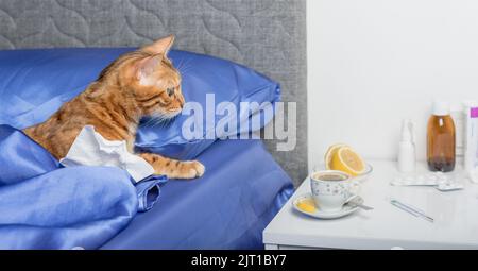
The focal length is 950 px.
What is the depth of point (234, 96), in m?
1.923
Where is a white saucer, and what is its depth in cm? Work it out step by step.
Pixel: (321, 213)
Endpoints: (292, 204), (355, 210)
Size in the image = sqrt((355 - 292)^2 + (210 - 204)^2) = 63 px
True size ≈ 11.7 cm
Depth = focal length * true size / size in the image = 950 * 11.7 / 63 = 176.4 cm
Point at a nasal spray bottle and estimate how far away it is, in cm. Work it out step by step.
Pixel: (407, 148)
Endpoints: (407, 119), (407, 172)
Size in the image = 172 - 119 = 53 px
True size ≈ 11.2 cm
Depth = focal length * true size / size in the image = 950 * 11.2 / 53 = 200.8 cm
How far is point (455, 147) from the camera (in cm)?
202.2
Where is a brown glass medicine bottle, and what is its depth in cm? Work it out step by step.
Pixel: (441, 139)
Endpoints: (441, 102), (441, 171)
Size in the image = 171 - 102 = 69 px
True size ≈ 14.5 cm
Depth = focal length * true size / size in the image = 950 * 14.5 / 69 = 199.6 cm
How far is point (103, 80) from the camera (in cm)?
179.3
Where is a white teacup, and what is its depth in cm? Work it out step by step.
Pixel: (330, 189)
Endpoints: (312, 172), (345, 202)
Size in the image = sqrt((345 - 312)^2 + (202 - 172)^2) = 45 px
True size ≈ 8.2 cm
Depth = focal length * true size / size in the image = 950 * 8.2 / 45 = 173.1 cm
